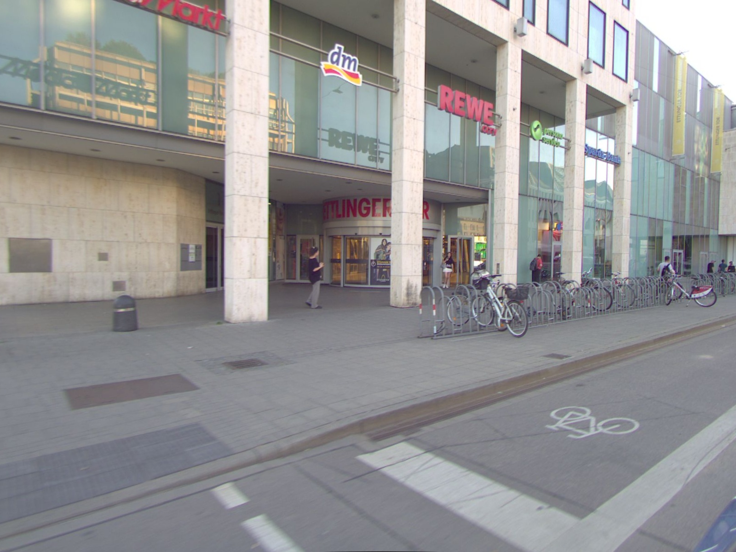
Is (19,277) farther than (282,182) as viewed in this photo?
No

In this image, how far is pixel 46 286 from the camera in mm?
13183

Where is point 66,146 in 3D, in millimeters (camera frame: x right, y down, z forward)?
(-8341, -3437, 12896)

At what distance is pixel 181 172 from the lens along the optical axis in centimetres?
1565

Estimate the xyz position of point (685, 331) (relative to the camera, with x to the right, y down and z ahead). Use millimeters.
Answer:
(6624, 1112, 9316)

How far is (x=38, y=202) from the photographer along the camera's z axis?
13.0 metres

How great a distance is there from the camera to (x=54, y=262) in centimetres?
1330

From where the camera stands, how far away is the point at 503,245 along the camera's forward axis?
16.7m

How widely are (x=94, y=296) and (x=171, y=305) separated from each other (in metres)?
2.70

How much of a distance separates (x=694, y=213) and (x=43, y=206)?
45031mm

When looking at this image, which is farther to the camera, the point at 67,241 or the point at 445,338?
the point at 67,241

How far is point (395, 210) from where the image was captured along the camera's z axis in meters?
13.6

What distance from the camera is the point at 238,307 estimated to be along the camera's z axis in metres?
10.4

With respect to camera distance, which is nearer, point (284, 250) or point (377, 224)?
point (377, 224)

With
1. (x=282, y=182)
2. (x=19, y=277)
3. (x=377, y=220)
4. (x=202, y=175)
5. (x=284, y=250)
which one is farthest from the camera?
(x=284, y=250)

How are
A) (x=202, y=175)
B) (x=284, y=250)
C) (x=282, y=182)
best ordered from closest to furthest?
(x=202, y=175), (x=282, y=182), (x=284, y=250)

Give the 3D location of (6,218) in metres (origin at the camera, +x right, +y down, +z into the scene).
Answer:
(-9.67, -1.49, 12.55)

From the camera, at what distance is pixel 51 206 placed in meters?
13.2

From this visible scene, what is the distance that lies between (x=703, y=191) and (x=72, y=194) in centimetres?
5310

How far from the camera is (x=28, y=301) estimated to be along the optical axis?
12.9 metres

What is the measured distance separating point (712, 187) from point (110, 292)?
48.9m

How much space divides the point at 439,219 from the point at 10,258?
16.5 m

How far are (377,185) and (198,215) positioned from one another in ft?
22.8
